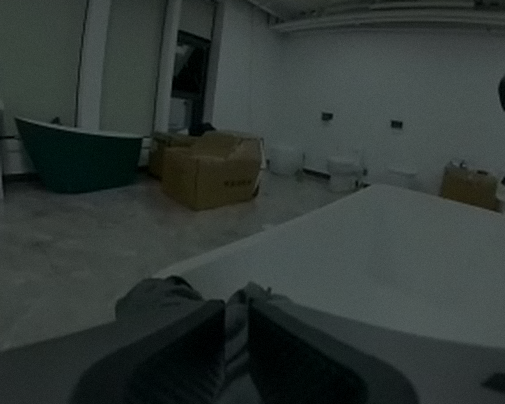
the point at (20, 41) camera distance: 1.79 m.
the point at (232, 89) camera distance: 3.88 m.
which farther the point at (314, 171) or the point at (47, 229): The point at (314, 171).
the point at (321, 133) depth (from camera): 4.23 m.
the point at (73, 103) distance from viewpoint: 2.44 m.
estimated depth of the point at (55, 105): 2.30 m.
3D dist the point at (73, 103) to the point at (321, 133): 3.57 m.
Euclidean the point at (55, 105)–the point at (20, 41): 0.76 m.
